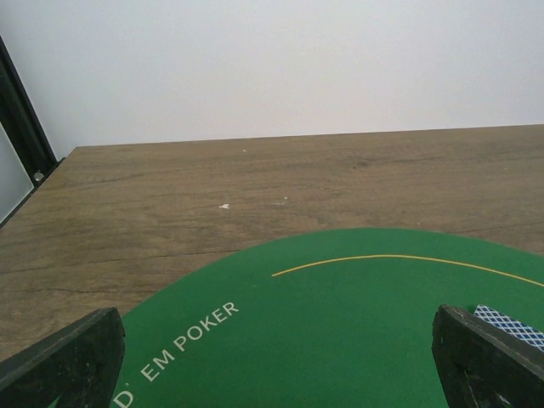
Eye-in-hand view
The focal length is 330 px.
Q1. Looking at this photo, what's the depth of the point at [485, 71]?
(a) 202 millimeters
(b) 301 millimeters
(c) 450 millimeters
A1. c

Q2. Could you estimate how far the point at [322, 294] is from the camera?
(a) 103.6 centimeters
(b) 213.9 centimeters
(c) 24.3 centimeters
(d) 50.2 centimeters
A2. c

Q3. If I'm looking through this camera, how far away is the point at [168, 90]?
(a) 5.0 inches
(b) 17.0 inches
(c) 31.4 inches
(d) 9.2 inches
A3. b

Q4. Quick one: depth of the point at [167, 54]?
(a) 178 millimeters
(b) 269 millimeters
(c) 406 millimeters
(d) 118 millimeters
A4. c

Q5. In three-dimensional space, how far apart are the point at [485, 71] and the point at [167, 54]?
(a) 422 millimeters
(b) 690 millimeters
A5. a

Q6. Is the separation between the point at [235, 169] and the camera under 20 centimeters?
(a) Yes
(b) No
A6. b

